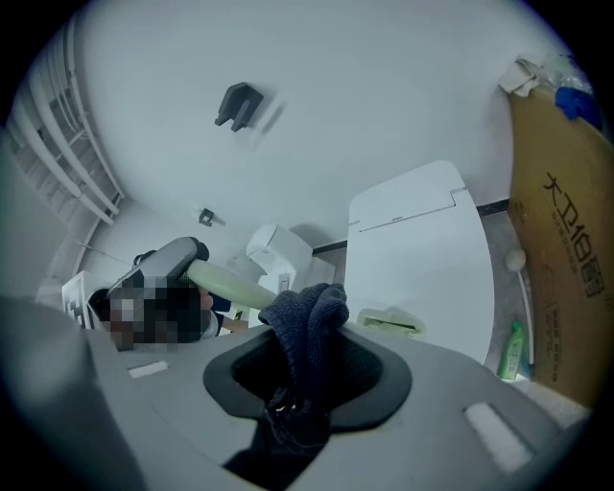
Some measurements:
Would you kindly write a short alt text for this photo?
A wide-angle view of a gripper holding a dark cloth near a white toilet, with a large cardboard box to the right.

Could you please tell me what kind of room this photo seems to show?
It appears to be a bathroom with pale walls.

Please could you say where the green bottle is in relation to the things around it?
The green bottle is on the floor next to the large cardboard box.

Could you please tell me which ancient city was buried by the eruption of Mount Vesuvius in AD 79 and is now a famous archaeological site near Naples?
The city was Pompeii, although nearby Herculaneum was buried as well.

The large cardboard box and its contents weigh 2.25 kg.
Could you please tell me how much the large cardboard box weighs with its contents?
2.25 kg

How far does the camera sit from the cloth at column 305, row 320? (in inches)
3.4 inches

